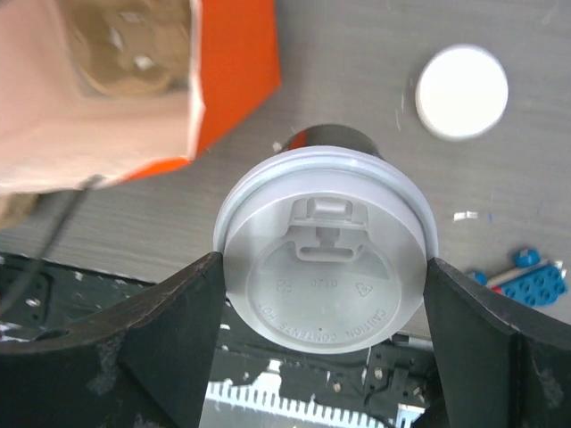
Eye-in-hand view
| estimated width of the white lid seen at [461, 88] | 0.093 metres. |
